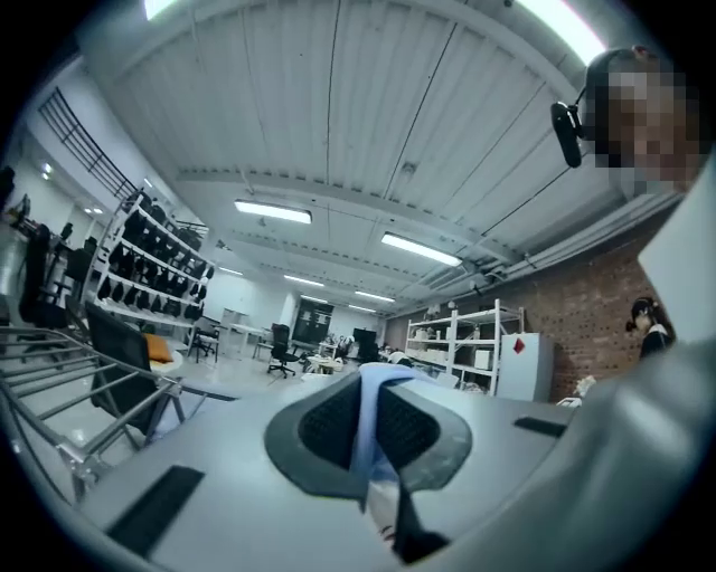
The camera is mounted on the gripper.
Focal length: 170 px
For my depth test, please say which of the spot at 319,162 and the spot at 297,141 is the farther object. I'd go with the spot at 319,162.
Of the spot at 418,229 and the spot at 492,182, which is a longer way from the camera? The spot at 418,229 is farther.
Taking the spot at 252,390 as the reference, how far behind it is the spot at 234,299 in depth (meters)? About 2.07 m further away.
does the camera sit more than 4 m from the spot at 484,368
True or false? False.
